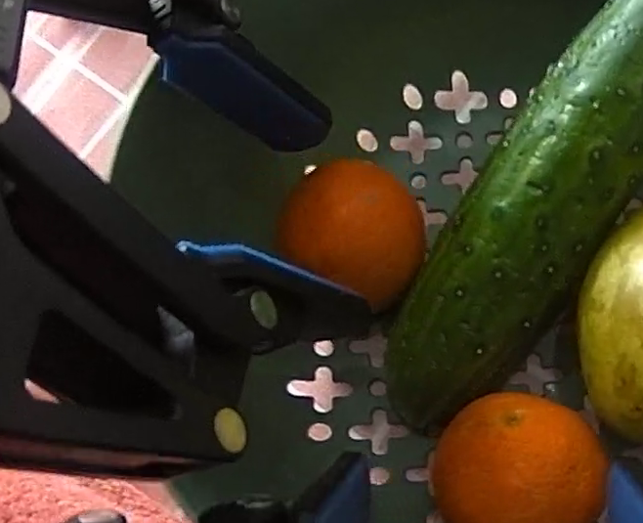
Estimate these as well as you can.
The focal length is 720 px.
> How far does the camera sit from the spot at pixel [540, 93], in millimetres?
It's 176 millimetres away.
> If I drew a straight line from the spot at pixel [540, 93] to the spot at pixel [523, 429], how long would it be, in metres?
About 0.083 metres, straight-line.
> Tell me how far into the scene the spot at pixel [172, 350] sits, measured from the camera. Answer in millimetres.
I'd estimate 115 millimetres.
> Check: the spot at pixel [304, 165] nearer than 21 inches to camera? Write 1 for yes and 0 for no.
1
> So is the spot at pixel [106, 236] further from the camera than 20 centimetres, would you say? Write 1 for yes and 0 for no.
0
